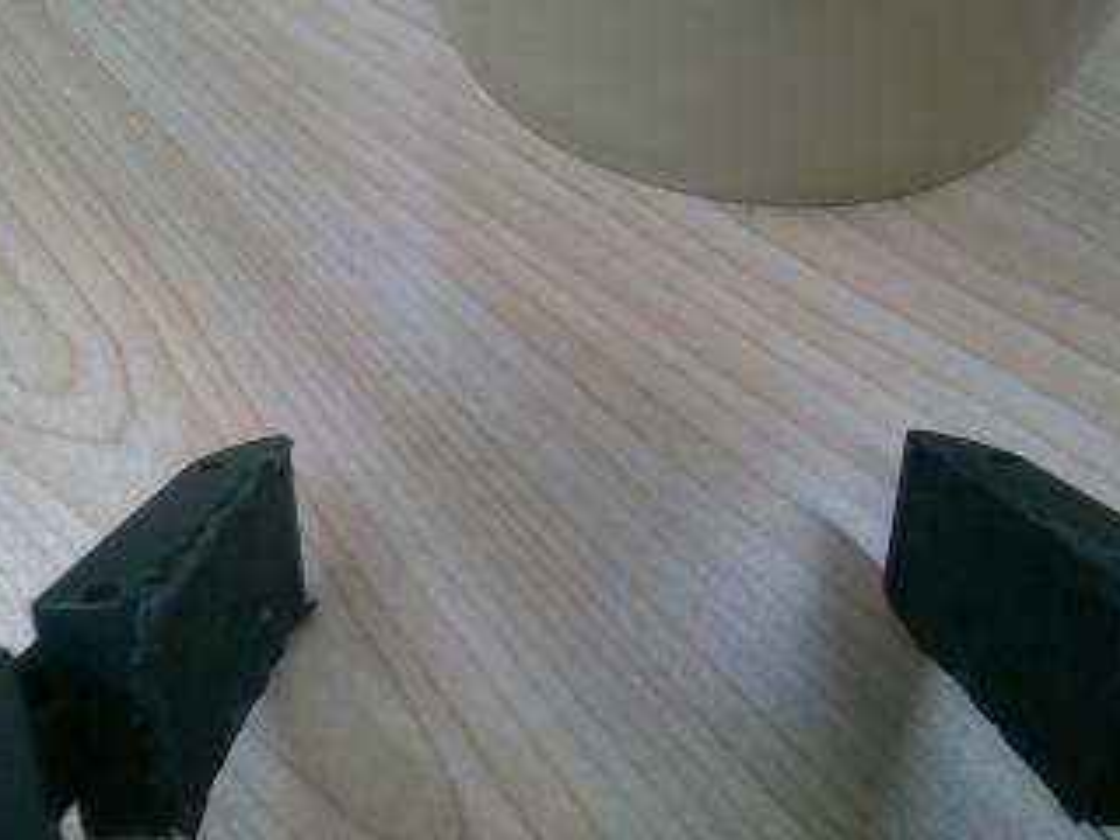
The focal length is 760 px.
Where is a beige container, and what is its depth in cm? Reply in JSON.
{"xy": [771, 89], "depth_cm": 11.4}
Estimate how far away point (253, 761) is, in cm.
9.1
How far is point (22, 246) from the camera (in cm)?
13.0
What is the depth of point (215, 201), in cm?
13.5
